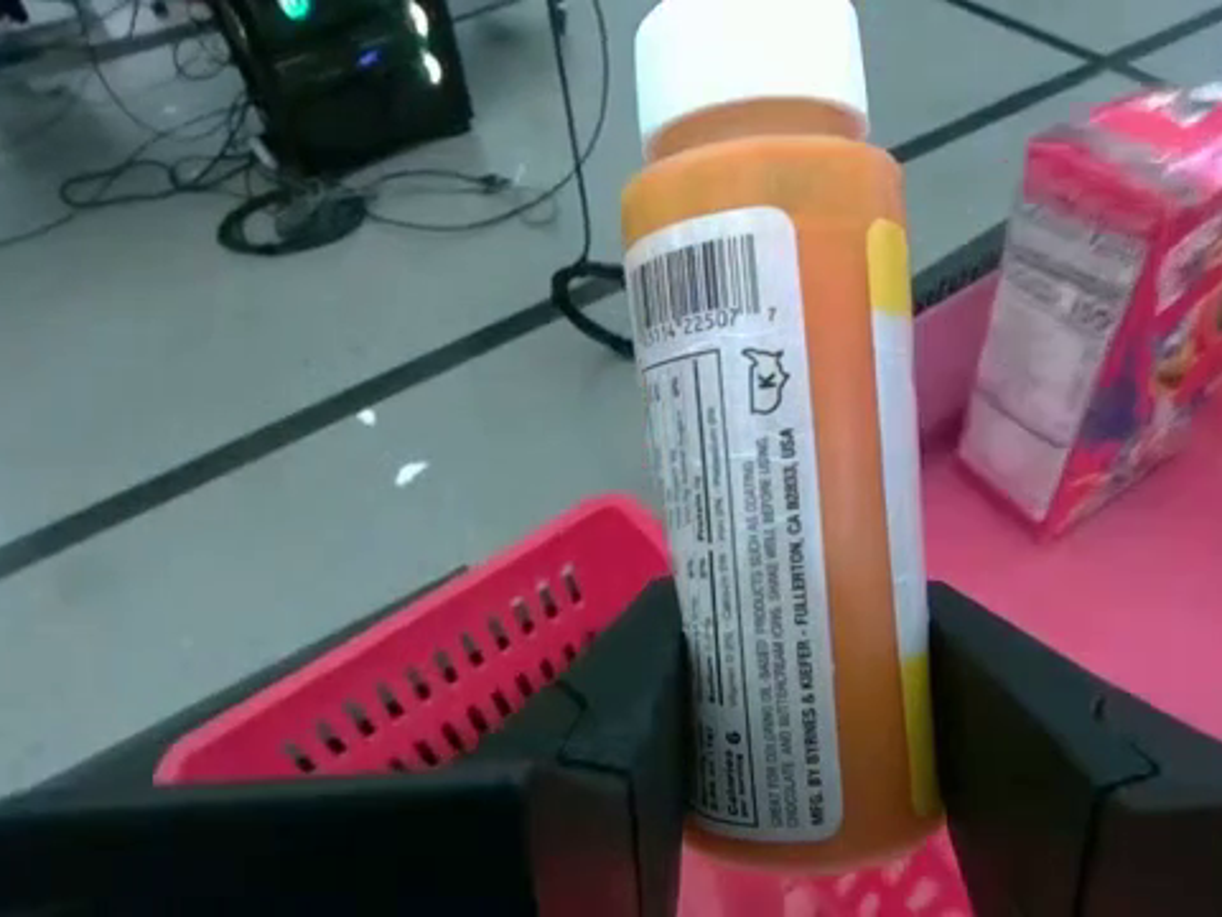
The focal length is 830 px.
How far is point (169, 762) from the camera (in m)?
0.160
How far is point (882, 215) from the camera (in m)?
0.086
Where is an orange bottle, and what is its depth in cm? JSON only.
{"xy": [765, 194], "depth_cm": 8.2}
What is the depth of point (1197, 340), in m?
0.223
